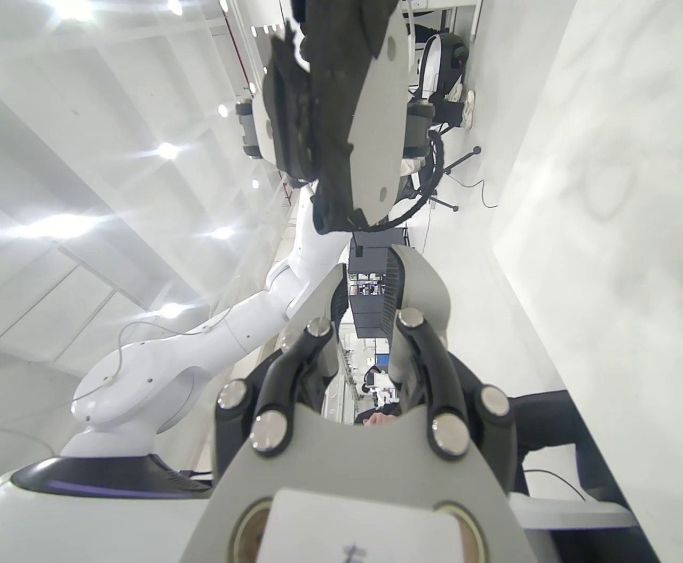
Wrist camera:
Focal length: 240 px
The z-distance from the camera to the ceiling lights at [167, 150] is 3683 mm.
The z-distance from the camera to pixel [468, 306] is 2233 mm.
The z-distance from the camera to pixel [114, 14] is 3031 mm.
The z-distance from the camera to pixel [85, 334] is 3172 mm.
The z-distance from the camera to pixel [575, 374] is 216 mm.
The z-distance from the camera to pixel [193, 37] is 4032 mm.
